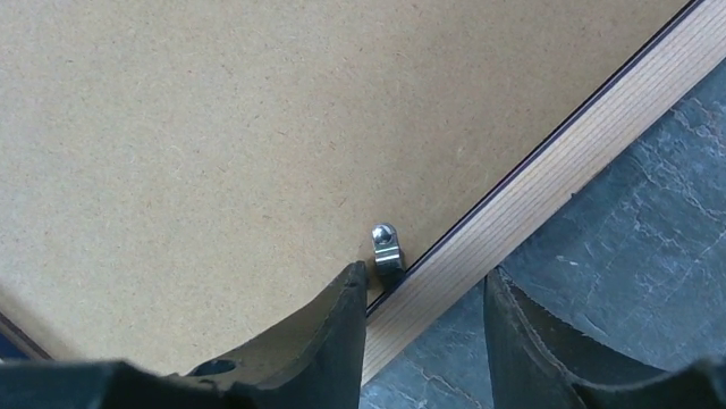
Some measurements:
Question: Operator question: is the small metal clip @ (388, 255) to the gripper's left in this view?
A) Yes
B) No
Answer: A

